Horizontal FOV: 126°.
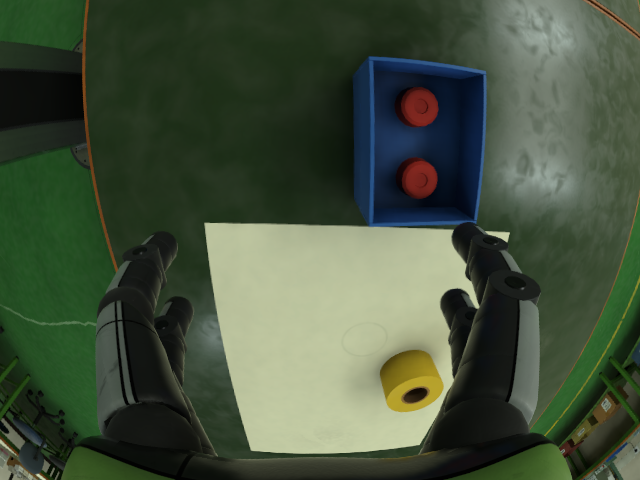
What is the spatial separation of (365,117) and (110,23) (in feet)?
0.971

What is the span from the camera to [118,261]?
0.300 m

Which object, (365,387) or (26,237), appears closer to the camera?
(365,387)

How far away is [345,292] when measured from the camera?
1.060 ft

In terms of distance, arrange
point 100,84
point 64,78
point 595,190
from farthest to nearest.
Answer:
point 64,78 > point 595,190 > point 100,84

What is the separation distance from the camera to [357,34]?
0.722 ft

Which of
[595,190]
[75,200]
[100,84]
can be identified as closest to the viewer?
[100,84]

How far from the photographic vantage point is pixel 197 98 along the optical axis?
0.238 metres

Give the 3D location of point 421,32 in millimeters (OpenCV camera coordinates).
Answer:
(97, -199, 218)

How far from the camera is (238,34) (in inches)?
8.49

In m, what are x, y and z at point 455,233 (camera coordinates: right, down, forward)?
(0.062, -0.003, 0.124)

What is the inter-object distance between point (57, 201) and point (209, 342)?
1.311 m

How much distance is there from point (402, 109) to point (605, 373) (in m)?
3.745

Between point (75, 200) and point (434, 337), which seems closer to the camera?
point (434, 337)

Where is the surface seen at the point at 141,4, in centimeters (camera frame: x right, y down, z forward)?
(-18.4, -24.3, 19.0)

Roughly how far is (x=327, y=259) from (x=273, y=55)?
0.691 feet

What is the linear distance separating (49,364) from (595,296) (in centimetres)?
298.5

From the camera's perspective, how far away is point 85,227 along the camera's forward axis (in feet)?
3.407

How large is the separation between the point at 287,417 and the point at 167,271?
1.002 feet

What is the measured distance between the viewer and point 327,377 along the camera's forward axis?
1.241 feet

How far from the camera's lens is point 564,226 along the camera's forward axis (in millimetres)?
301

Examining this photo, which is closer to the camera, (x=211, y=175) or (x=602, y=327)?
(x=211, y=175)

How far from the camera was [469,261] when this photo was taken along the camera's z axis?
0.106 metres
